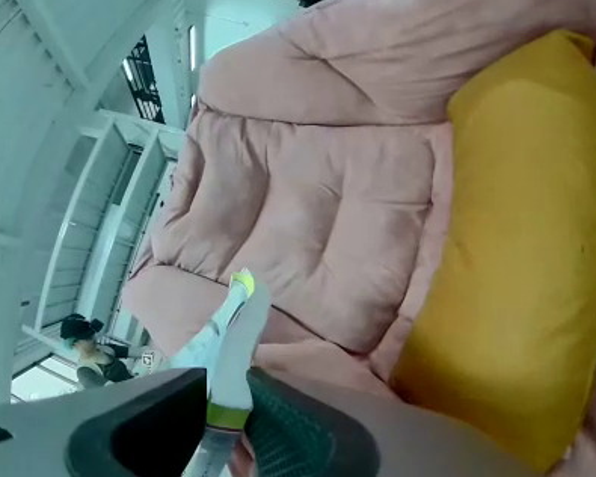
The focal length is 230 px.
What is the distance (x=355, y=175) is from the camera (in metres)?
0.40

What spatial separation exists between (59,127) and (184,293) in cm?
284.3

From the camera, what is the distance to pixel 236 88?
0.42m

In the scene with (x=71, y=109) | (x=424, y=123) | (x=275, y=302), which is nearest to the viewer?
(x=424, y=123)

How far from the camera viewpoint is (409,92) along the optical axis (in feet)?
0.92

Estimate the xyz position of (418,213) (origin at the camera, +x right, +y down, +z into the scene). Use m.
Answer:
(0.190, -0.040, 0.359)

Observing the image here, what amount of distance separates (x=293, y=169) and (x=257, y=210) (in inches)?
4.12

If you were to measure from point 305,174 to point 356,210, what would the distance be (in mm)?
113

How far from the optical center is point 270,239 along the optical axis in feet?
1.35

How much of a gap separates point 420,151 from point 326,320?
1.000 feet

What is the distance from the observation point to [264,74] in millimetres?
384

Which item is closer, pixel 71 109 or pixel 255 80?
pixel 255 80

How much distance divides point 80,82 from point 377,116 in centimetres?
302.8

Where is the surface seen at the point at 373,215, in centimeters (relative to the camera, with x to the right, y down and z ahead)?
(12.2, -3.8, 37.8)

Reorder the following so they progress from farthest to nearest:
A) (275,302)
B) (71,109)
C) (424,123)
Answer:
(71,109) → (275,302) → (424,123)

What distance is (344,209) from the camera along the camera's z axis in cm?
40.1

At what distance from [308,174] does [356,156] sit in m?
0.09

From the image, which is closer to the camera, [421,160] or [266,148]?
[421,160]

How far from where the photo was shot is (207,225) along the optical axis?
1.350ft

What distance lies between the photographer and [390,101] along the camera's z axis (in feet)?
1.04

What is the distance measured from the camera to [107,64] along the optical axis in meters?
1.71

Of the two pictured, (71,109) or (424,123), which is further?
(71,109)

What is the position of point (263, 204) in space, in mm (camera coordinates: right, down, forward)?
(-66, -67, 443)
